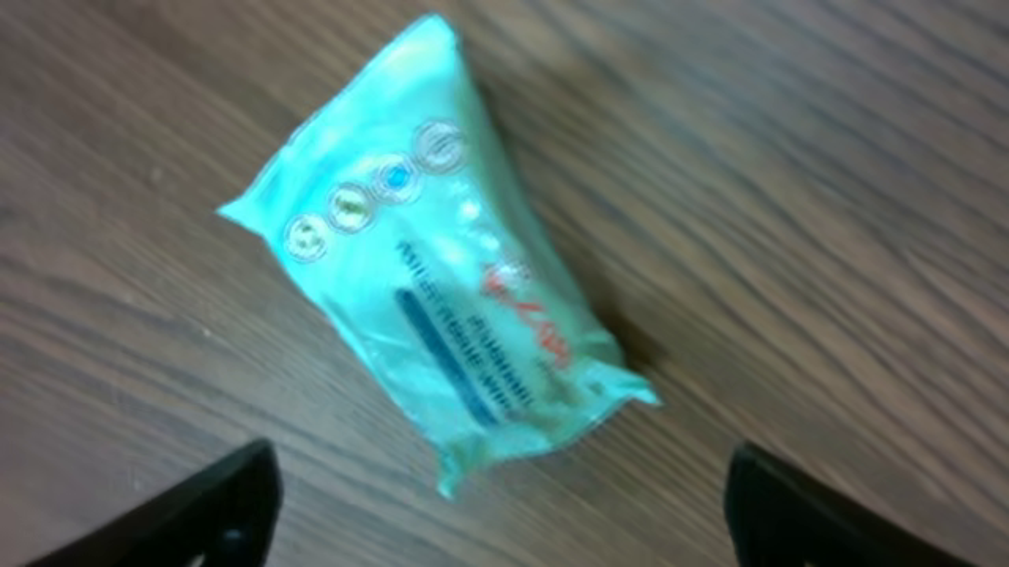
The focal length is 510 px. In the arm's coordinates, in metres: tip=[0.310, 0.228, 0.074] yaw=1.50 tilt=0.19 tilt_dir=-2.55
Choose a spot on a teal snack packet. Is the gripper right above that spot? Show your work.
Teal snack packet: at (387, 211)
Spot straight below the gripper: (521, 358)
Offset right in the picture ~ -0.038 m
Offset up in the picture ~ 0.039 m
Picture right, in the arm's axes = (cos(yaw), sin(yaw)) = (cos(1.50), sin(1.50)) = (0.071, 0.997)
Picture up, in the arm's axes = (-sin(yaw), cos(yaw)) = (-0.997, 0.071)
Move = offset right * picture right + offset up * picture up = -0.038 * (0.071, 0.997) + 0.039 * (-0.997, 0.071) = (-0.042, -0.035) m
New position = tip + move = (0.310, 0.228) + (-0.042, -0.035) = (0.268, 0.193) m
Length of the move = sqrt((-0.042)**2 + (-0.035)**2) = 0.055 m
Lined up (within 0.02 m)? 0.055 >= 0.02, so no
